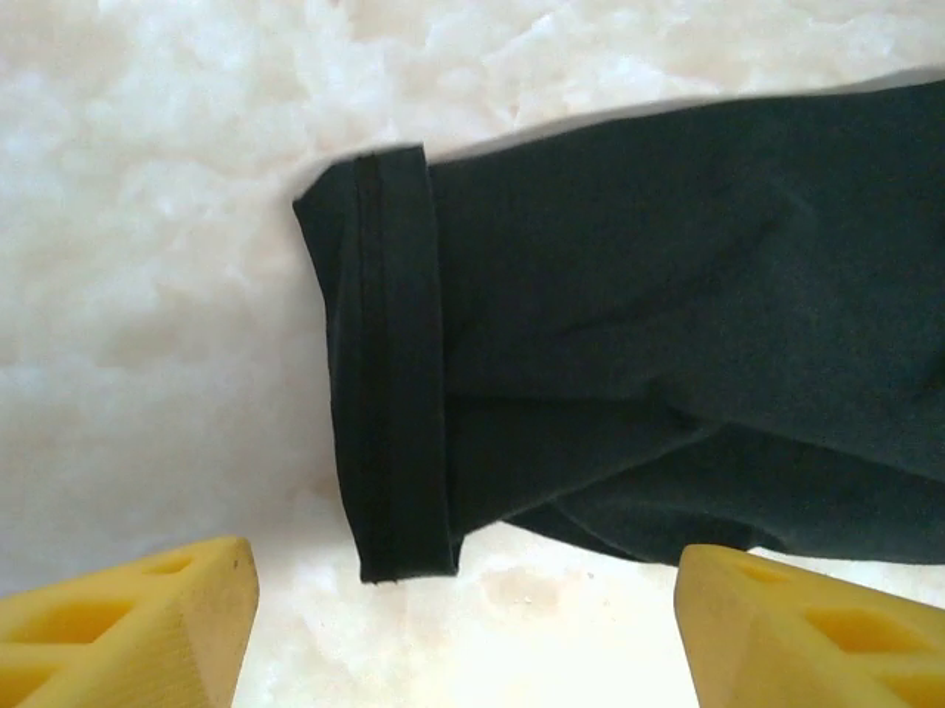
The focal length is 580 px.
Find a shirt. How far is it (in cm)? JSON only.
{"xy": [665, 356], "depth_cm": 19.1}
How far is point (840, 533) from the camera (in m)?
0.184
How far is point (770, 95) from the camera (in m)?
0.238
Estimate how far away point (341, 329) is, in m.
0.179
